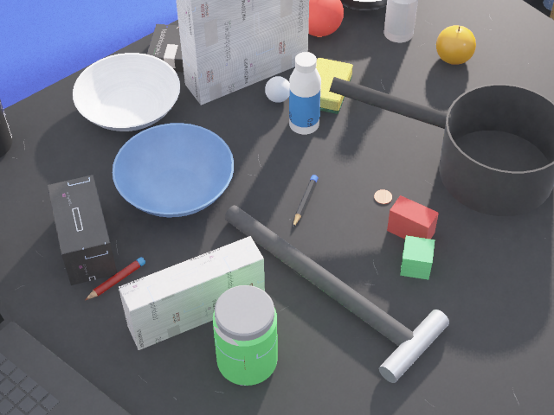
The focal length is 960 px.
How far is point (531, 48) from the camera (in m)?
1.56
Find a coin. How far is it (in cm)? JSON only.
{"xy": [383, 196], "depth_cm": 136.3}
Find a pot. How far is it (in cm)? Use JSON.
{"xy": [489, 139], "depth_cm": 142.9}
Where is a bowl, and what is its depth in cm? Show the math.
Location: (126, 92)
Opposite edges: (73, 92), (178, 92)
Apparent size = 178 − 73 = 105 px
Real size ≈ 15.8 cm
Depth = focal length × real size / apparent size = 960 × 15.8 / 105 = 144.5 cm
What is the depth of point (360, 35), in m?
1.58
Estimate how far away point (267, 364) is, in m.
1.15
